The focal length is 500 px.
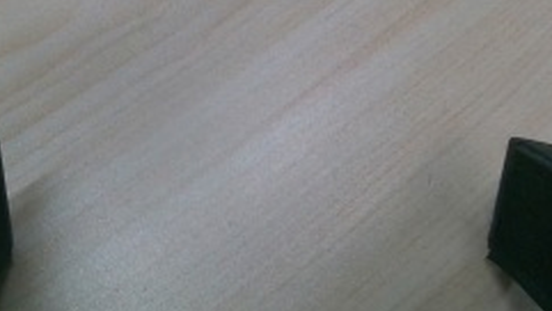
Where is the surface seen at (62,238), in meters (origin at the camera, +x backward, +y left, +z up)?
(-0.097, 0.043, -0.017)

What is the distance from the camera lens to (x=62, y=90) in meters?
0.109

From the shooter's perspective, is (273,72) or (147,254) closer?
(147,254)

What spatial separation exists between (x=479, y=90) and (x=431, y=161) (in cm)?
2.3

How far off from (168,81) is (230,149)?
22 millimetres

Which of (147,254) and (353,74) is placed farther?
(353,74)

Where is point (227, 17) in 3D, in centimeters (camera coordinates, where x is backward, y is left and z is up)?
(-12.3, 1.2, 3.5)

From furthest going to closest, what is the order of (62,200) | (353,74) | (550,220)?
(353,74)
(62,200)
(550,220)

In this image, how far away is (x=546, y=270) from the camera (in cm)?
8.1

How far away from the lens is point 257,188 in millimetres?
107

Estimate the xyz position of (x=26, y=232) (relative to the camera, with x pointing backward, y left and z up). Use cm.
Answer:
(-9.6, 5.1, -1.6)

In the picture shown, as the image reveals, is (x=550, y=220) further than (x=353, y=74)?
No

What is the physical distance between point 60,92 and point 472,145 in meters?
0.094

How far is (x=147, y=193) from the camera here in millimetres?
103

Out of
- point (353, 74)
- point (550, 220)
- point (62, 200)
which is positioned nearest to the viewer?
point (550, 220)

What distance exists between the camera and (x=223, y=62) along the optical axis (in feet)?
0.387

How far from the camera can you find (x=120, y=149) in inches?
4.16

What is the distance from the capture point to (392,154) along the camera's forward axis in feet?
0.376

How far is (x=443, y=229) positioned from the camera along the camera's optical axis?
109 millimetres

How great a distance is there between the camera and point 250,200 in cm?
10.6

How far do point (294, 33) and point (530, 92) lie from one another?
0.057 metres

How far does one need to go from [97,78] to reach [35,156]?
0.91 inches

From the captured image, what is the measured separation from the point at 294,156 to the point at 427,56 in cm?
4.4
